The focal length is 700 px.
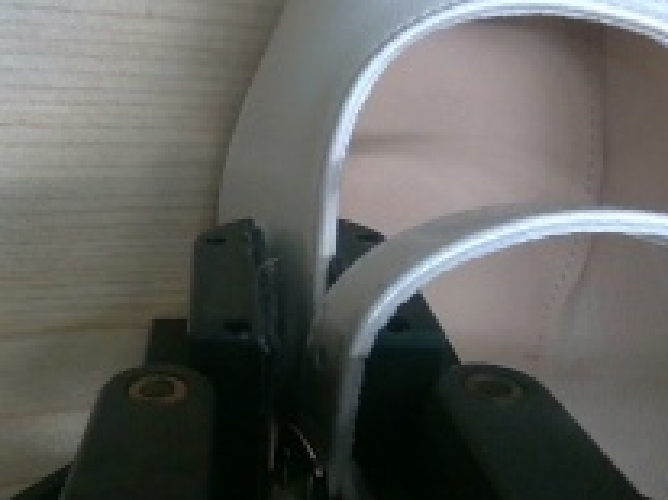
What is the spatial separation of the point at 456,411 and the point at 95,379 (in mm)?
71

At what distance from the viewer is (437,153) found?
0.481 ft

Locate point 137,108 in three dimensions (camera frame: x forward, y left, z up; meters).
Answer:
(0.126, 0.036, 0.026)

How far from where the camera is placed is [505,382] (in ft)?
0.26

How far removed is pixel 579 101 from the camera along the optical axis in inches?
6.34

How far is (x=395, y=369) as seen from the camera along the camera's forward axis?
0.08m

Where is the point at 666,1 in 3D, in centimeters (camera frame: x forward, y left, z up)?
(12.3, -5.3, 4.0)

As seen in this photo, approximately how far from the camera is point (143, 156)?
0.412 ft

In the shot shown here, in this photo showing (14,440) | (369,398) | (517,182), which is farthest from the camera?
(517,182)

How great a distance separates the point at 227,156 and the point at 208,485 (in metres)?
0.08

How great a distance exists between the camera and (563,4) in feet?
0.36

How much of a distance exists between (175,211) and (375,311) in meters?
0.06

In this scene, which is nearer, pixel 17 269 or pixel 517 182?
pixel 17 269

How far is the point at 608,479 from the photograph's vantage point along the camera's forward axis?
65mm

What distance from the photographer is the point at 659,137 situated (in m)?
0.14

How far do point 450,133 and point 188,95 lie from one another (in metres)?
0.05

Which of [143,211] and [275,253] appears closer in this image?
[275,253]

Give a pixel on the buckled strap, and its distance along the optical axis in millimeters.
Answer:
(343,324), 84 millimeters
